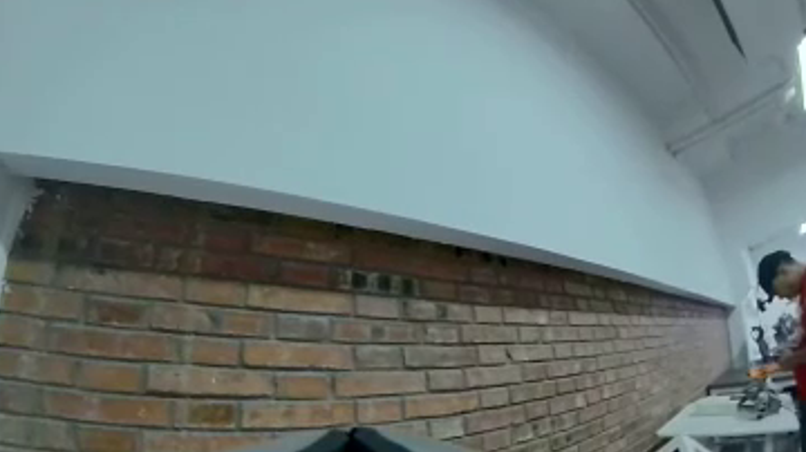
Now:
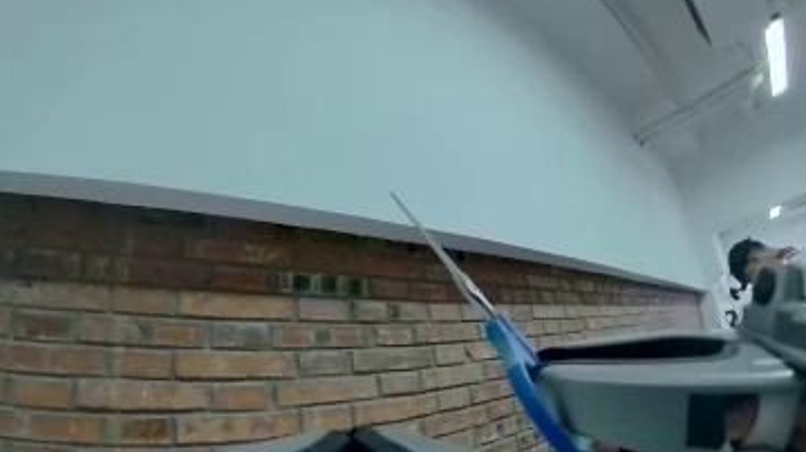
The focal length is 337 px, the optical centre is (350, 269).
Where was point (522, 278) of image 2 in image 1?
[559, 284]
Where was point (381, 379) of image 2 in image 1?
[430, 375]
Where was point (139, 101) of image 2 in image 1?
[218, 103]
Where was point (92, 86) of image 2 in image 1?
[171, 85]
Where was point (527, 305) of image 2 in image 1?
[563, 311]
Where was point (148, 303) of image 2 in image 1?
[219, 294]
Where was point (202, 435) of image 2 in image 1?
[265, 421]
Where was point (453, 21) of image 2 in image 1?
[496, 32]
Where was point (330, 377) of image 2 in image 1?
[383, 370]
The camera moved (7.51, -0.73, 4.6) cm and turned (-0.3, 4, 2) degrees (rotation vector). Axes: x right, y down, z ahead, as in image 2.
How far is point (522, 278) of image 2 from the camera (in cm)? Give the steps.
Same point in image 1: (559, 284)
Lens distortion: too large to triangulate
Depth by eye ≈ 113.8 cm
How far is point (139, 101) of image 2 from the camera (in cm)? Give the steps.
Same point in image 1: (218, 103)
Lens distortion: too large to triangulate
Depth by eye ≈ 51.0 cm
